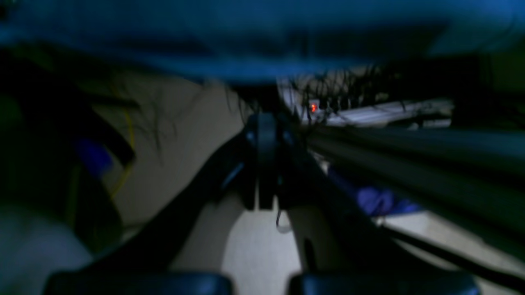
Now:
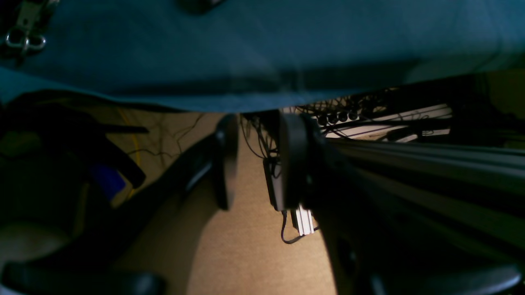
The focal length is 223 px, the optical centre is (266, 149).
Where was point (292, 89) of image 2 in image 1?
[301, 55]
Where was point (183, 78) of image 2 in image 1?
[175, 33]
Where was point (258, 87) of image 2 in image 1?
[262, 49]
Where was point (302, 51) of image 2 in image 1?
[316, 7]
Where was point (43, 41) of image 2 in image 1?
out of view
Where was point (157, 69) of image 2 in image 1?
[145, 21]
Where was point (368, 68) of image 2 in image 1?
[389, 32]
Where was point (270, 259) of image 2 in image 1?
[265, 247]
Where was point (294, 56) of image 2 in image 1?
[307, 12]
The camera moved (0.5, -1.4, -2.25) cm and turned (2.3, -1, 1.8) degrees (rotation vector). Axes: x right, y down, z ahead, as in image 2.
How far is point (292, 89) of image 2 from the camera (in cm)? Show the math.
Match in image 1: (301, 55)
Lens distortion: small
Corrected for the turn = (301, 55) rotated by (-2.3, 1, -1.8) degrees = (302, 64)
Disparity in y = 64 - 89 = -25 px
Pixels from centre = 64 - 149 = -85 px
Depth = (focal length * move down - pixels from centre * move ahead) / disparity = (223 * (-1.4) - (-85) * (-2.25)) / (-25) = (-312.2 - 191.25) / (-25) = -503.45 / (-25) = 20.1 cm
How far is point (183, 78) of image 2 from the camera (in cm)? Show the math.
Match in image 1: (175, 33)
Lens distortion: small
Corrected for the turn = (175, 33) rotated by (-2.3, 1, -1.8) degrees = (178, 48)
Disparity in y = 48 - 78 = -30 px
Pixels from centre = 48 - 149 = -101 px
Depth = (focal length * move down - pixels from centre * move ahead) / disparity = (223 * (-1.4) - (-101) * (-2.25)) / (-30) = (-312.2 - 227.25) / (-30) = -539.45 / (-30) = 18.0 cm
